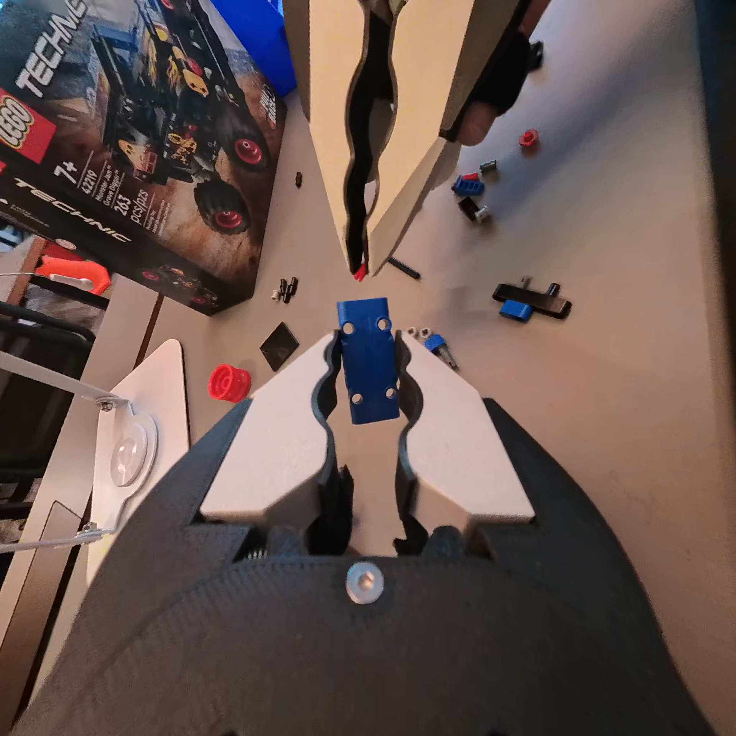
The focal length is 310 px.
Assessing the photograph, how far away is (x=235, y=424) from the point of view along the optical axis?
0.277 feet

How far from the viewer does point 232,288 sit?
285 millimetres

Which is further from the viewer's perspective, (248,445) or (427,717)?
(248,445)

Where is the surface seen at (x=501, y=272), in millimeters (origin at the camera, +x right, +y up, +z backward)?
(79, 57, -184)

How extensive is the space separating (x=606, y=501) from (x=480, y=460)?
10.2 cm

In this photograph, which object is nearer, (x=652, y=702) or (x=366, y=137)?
(x=652, y=702)

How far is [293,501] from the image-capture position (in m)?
0.066

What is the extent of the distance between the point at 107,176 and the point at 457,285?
0.242 meters

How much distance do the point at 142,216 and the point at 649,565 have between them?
345 millimetres

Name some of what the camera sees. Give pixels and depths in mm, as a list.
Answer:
- red pin [359,274]: 157 mm

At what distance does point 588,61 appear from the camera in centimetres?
19.3

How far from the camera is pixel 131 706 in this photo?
3.8cm

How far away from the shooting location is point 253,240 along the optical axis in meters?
0.309

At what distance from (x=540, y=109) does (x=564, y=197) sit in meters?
0.074

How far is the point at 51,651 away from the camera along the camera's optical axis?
30.7 centimetres

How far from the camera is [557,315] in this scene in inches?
6.26

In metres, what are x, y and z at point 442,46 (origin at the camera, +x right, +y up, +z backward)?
(0.024, 0.103, -0.098)

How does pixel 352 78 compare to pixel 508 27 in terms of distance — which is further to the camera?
pixel 352 78
